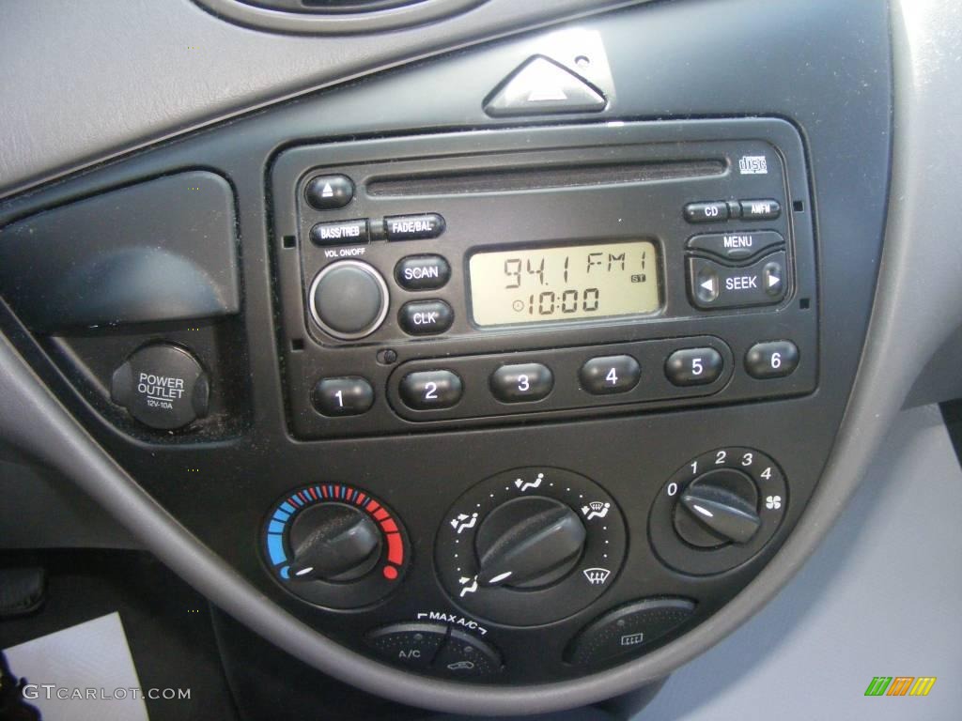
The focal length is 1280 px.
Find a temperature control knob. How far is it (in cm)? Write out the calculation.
Position in the image: (335, 545)
Edge pixels: (265, 526), (407, 566)
Span in the image = sqrt((407 - 265)^2 + (566 - 526)^2) = 148 px
Physical span ≈ 5.4 cm
Distance = focal length * physical span / span in the image = 1280 * 5.4 / 148 = 46.7 cm
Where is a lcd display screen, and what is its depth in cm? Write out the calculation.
Position in the image: (563, 283)
Edge pixels: (471, 290), (657, 275)
Span in the image = sqrt((657 - 471)^2 + (290 - 275)^2) = 187 px
Physical span ≈ 6.6 cm
Distance = focal length * physical span / span in the image = 1280 * 6.6 / 187 = 45.2 cm
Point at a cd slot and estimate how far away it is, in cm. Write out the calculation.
Position in the image: (539, 176)
Edge pixels: (366, 189), (724, 168)
Span in the image = sqrt((724 - 366)^2 + (189 - 168)^2) = 359 px
Physical span ≈ 12.7 cm
Distance = focal length * physical span / span in the image = 1280 * 12.7 / 359 = 45.3 cm
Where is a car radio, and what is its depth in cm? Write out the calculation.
Position in the image: (541, 273)
Edge pixels: (279, 292), (814, 253)
Span in the image = sqrt((814 - 279)^2 + (292 - 253)^2) = 536 px
Physical span ≈ 19.0 cm
Distance = focal length * physical span / span in the image = 1280 * 19.0 / 536 = 45.4 cm
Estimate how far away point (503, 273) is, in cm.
45.2
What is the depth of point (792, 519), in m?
0.493
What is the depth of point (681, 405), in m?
0.468
